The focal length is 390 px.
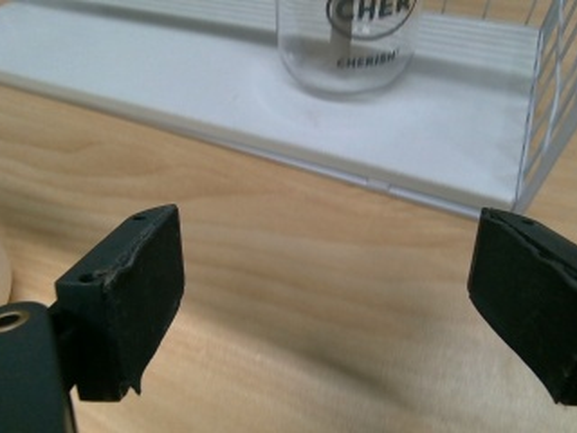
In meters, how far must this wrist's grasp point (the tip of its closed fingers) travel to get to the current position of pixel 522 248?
0.052

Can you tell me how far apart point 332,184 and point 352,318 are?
68 millimetres

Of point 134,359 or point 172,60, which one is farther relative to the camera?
point 172,60

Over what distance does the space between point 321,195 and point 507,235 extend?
11.4 cm

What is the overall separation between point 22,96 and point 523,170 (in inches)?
11.69

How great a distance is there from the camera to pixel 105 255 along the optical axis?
70 millimetres

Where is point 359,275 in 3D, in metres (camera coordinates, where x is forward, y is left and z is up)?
(0.158, -0.029, -0.024)

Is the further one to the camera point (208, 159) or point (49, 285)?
point (208, 159)

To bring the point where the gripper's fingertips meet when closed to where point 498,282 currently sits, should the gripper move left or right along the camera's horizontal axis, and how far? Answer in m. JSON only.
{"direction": "right", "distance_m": 0.032}

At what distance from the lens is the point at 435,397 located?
127 millimetres

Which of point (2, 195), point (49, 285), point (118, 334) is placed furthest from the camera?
point (2, 195)

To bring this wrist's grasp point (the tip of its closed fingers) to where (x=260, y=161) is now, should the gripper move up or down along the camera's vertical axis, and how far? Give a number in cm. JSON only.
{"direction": "up", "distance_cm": 3.5}

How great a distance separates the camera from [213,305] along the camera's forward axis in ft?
0.506

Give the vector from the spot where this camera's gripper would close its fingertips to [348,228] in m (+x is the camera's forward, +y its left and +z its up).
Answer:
(0.060, -0.016, 0.001)

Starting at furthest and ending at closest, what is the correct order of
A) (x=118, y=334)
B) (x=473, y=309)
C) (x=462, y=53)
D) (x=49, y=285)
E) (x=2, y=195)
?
(x=462, y=53) → (x=2, y=195) → (x=49, y=285) → (x=473, y=309) → (x=118, y=334)

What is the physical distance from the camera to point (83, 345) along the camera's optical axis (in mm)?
63

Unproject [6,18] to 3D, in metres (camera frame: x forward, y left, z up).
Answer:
(0.302, 0.216, 0.152)

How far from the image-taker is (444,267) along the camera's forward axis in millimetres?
156

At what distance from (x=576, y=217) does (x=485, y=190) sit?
1.80 inches

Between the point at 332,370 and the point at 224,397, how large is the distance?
0.124 ft

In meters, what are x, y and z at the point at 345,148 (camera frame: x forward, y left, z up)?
(0.180, -0.026, 0.031)

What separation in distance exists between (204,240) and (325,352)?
72 mm

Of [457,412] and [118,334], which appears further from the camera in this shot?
[457,412]

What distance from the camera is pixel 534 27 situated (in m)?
0.237

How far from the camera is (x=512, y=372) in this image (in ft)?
0.425

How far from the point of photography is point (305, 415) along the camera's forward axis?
12.7 centimetres

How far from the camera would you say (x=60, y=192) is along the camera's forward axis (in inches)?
7.90
